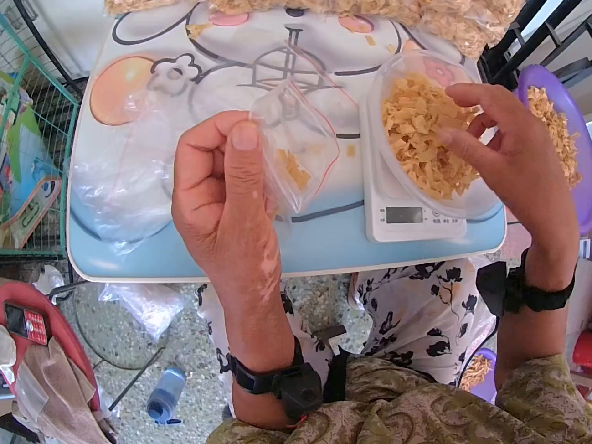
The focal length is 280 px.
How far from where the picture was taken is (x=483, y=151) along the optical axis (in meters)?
0.177

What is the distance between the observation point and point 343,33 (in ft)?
1.028

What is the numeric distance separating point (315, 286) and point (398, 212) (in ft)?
1.875

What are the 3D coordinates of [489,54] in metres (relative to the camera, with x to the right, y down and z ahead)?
(0.987, -0.889, 1.013)

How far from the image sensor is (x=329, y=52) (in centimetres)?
30.5

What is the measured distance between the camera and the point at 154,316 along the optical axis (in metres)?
0.644

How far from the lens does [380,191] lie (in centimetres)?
28.0

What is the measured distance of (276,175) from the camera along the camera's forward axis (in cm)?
16.9

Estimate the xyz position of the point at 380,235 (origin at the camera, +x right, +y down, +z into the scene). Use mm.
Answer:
(86, 14, 280)

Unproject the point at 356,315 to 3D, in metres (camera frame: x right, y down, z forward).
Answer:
(0.179, 0.289, 0.814)

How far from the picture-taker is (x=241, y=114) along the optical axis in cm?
14.9

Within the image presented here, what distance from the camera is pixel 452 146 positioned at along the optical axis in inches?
7.85

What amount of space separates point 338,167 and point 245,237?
16.9 cm

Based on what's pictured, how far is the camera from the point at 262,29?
294 millimetres

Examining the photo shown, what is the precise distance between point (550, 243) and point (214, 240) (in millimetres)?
240
